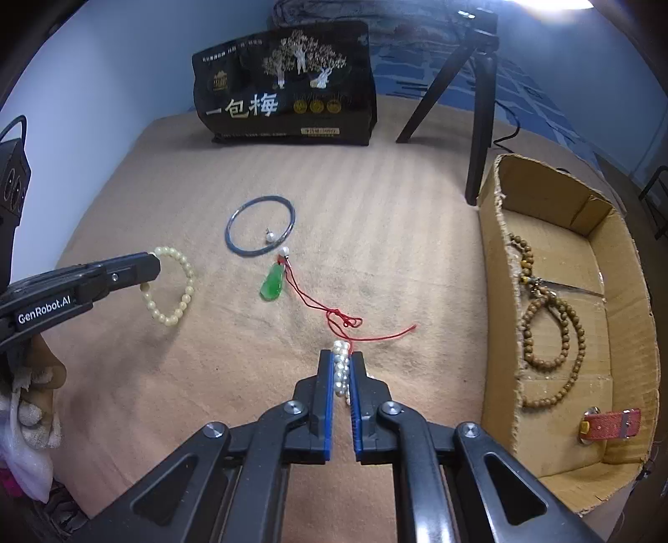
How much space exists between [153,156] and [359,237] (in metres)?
0.43

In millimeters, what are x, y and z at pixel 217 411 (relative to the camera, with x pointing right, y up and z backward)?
(-87, -89, -159)

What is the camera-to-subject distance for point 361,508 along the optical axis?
123 millimetres

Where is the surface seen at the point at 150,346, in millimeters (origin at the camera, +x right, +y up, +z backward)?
(-170, -51, -186)

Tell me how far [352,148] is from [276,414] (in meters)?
0.28

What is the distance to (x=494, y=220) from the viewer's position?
14.2cm

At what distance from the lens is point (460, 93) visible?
1.186ft

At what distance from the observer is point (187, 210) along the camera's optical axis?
0.25m

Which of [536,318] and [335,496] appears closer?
[335,496]

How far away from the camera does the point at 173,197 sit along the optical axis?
270mm

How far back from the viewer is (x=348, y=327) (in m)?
0.18

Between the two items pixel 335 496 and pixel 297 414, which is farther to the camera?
pixel 335 496

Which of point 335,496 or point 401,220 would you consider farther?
point 401,220

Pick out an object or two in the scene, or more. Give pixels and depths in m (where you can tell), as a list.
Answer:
- red strap [610,424]
- black tripod [480,92]: 0.149 m
- yellow bead bracelet [173,288]
- pearl strand [342,368]
- long brown bead string [551,330]
- cardboard box [499,293]: 0.138 m

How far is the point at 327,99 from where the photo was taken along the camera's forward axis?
0.22 metres

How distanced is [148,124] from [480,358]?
75.0cm

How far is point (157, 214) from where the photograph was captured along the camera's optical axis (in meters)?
0.26

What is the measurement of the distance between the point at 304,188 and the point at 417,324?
16.8cm
